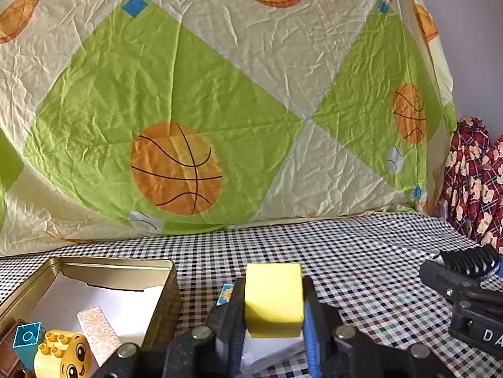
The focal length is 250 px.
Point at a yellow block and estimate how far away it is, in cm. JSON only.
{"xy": [272, 286], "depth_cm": 10.4}
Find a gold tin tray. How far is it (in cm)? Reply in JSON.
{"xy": [113, 273], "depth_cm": 25.8}
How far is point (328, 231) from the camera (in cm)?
47.3
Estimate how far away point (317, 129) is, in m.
0.446
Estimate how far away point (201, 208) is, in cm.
41.6
